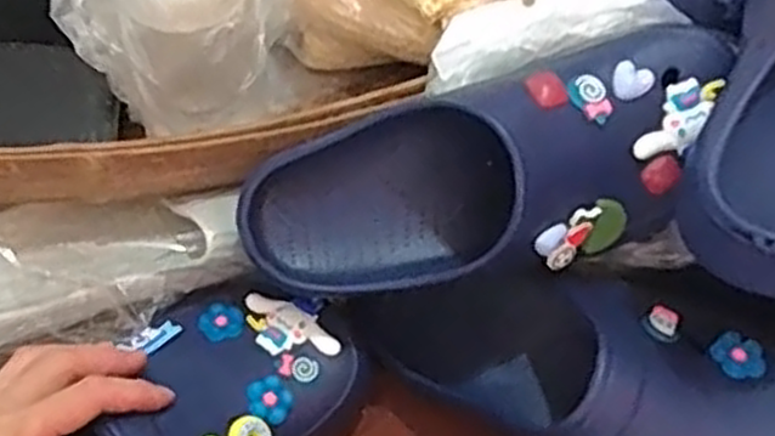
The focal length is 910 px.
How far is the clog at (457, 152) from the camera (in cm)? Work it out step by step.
Edge pixels: (240, 243), (724, 89)
Actual size ≈ 25.9 cm
Size in pixels = √((724 - 240)² + (243 - 89)²) = 508 px
Depth = focal length × actual size / size in pixels = 910 × 25.9 / 508 = 46.4 cm
